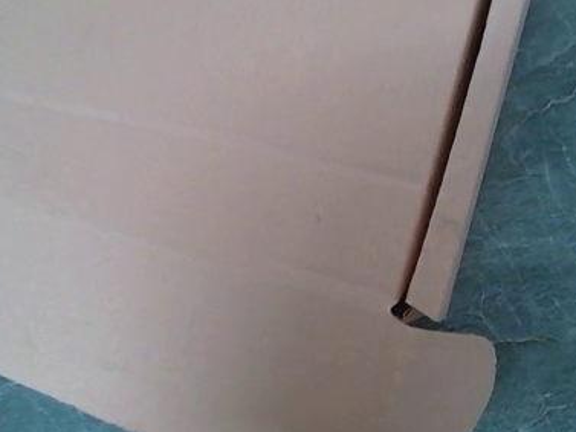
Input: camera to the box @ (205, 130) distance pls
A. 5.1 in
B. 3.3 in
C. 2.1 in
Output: A.
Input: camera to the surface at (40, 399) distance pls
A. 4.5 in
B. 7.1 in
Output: B.
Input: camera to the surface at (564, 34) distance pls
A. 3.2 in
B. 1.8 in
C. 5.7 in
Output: C.
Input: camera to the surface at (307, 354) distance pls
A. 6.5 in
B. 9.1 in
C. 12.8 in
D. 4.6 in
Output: D.
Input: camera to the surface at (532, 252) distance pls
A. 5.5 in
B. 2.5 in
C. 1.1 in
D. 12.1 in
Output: A.
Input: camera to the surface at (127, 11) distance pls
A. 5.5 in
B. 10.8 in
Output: A.
